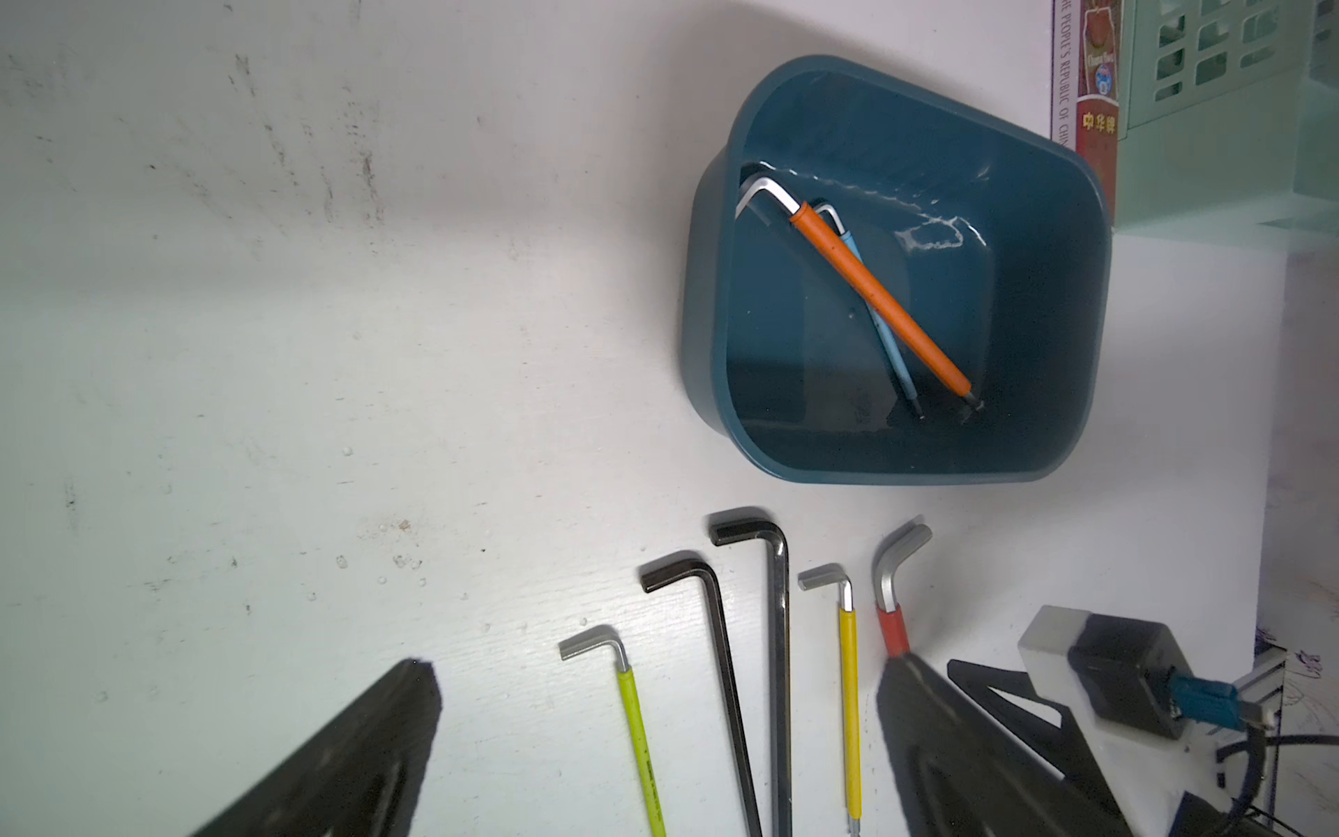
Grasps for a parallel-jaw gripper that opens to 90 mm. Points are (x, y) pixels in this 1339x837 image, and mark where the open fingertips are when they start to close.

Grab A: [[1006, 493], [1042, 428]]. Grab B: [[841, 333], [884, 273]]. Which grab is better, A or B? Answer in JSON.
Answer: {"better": "B", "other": "slips"}

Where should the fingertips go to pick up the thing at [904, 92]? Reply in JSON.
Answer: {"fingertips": [[847, 353], [895, 274]]}

